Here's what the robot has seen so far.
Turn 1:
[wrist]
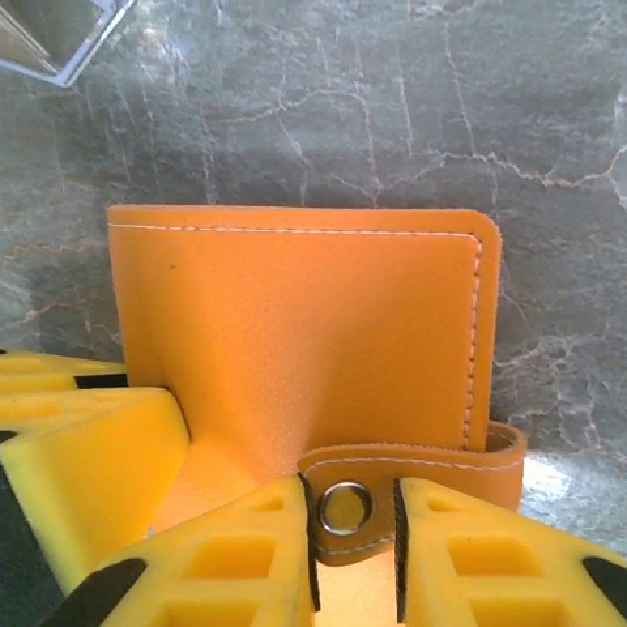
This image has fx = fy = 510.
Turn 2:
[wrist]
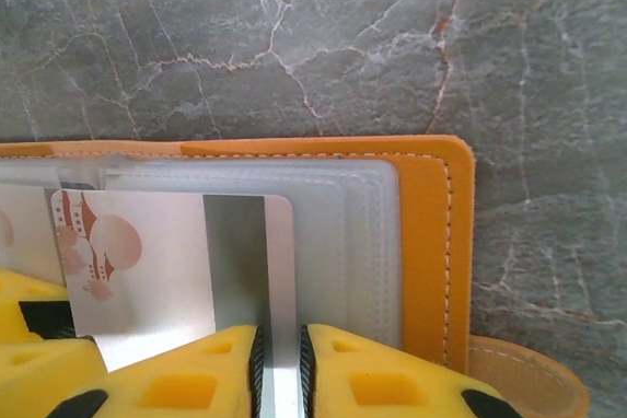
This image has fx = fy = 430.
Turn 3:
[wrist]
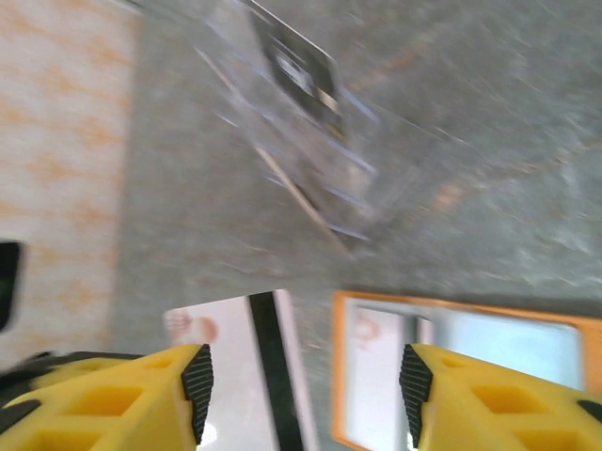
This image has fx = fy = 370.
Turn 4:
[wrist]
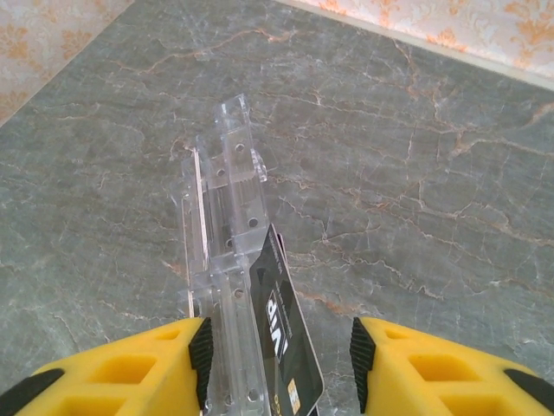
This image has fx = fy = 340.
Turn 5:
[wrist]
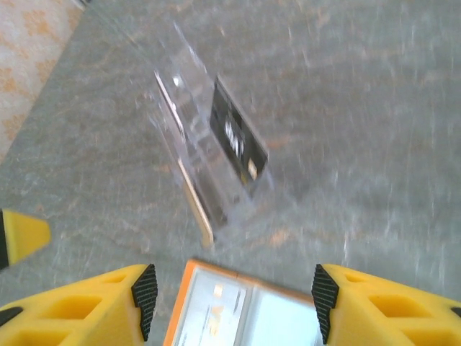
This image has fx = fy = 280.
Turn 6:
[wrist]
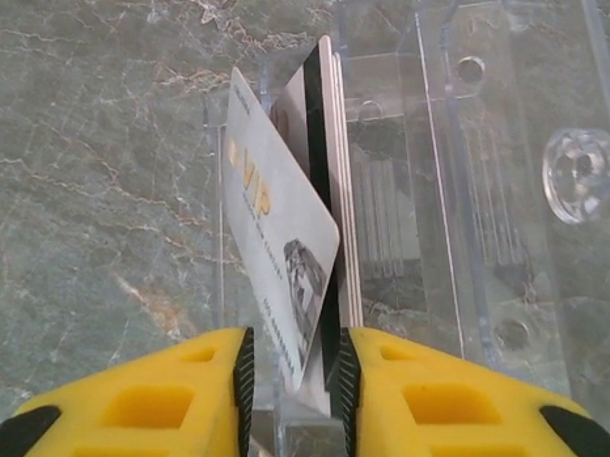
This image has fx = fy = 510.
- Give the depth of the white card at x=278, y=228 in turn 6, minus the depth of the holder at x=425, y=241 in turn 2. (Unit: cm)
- 5.5 cm
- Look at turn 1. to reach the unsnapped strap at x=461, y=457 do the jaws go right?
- Yes
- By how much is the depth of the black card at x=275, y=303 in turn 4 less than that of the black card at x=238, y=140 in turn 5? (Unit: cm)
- 4.8 cm
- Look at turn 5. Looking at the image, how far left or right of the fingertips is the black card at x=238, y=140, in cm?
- 0.3 cm right
